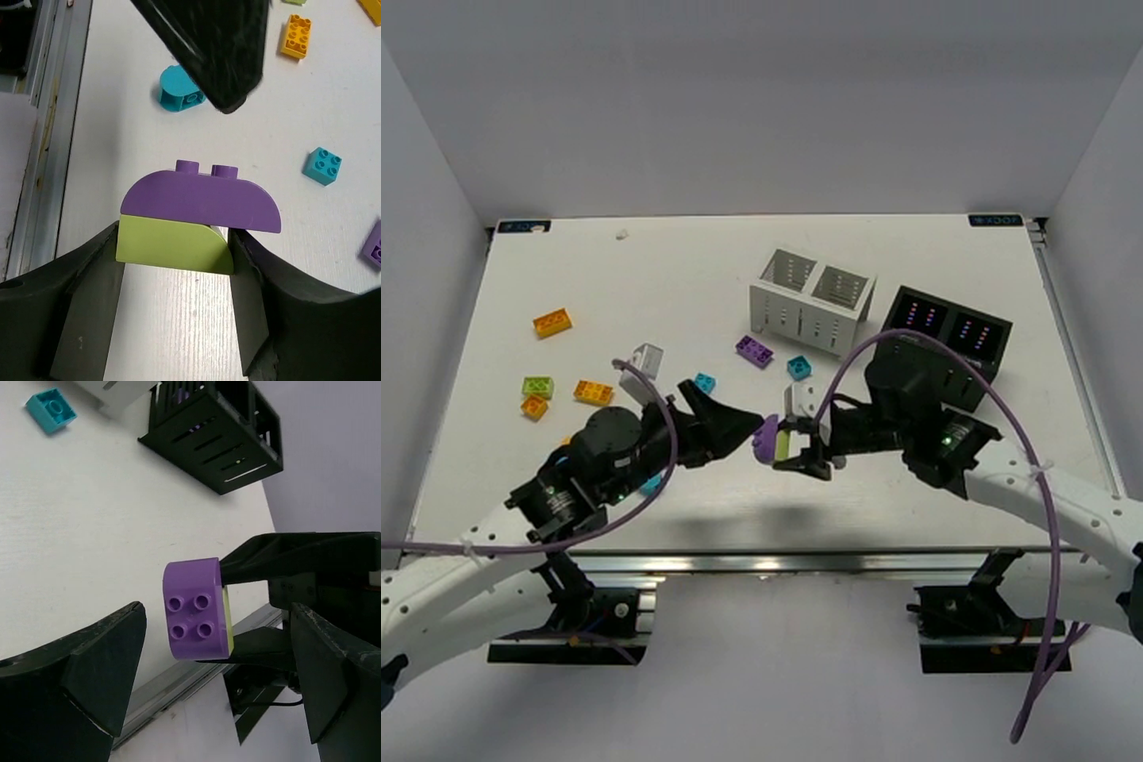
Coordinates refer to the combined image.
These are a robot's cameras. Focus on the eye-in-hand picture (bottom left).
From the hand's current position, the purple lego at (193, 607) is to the left.
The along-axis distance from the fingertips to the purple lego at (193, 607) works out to 0.018 m.
